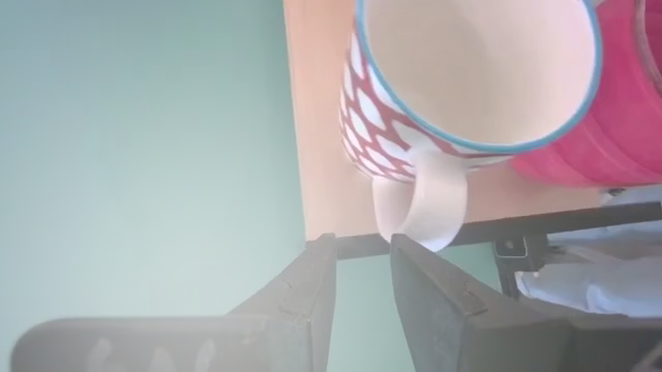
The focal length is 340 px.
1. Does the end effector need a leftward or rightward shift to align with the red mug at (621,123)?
right
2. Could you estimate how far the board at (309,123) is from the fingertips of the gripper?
about 118mm
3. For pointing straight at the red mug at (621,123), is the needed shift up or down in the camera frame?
up
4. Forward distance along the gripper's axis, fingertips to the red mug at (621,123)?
about 33mm
